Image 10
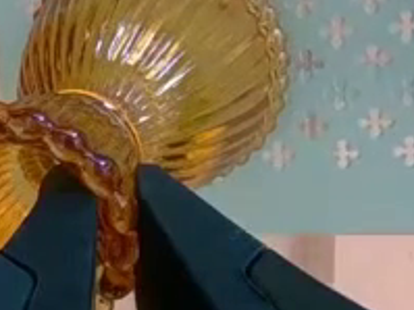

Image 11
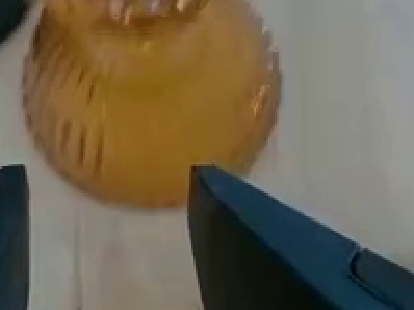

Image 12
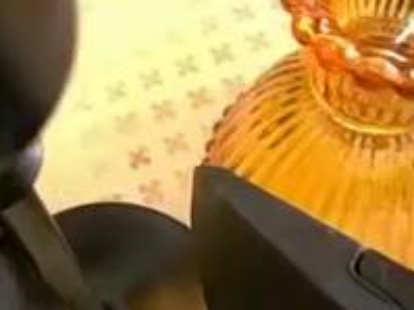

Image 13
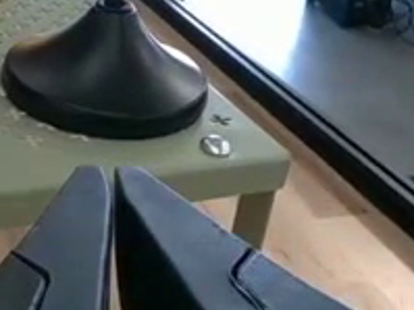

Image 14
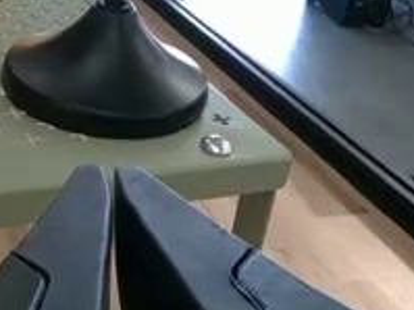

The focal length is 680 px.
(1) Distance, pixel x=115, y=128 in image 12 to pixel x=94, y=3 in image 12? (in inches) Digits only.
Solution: 3.2
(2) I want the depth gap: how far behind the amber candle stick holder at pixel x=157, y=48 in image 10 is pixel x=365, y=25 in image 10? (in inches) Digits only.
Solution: 1.4
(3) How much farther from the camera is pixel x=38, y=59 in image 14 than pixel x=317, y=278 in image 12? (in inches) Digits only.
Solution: 5.4
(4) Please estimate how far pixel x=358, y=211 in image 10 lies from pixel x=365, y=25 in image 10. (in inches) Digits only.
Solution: 2.0
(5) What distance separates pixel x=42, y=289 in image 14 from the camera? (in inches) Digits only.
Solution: 2.6
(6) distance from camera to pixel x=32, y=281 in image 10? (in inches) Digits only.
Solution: 2.7
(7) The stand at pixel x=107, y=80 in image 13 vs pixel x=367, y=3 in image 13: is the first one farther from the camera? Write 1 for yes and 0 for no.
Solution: 0
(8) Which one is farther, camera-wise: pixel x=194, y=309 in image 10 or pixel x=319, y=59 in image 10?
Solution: pixel x=319, y=59 in image 10
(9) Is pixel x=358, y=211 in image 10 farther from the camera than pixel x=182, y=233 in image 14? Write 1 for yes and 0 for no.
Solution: 1
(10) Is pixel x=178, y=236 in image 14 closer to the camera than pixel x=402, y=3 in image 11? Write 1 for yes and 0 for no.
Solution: 1
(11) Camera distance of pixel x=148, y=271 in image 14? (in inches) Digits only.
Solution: 3.3
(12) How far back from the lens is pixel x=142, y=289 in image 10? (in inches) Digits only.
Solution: 3.7
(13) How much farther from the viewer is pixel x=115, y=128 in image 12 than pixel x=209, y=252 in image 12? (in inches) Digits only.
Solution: 9.9
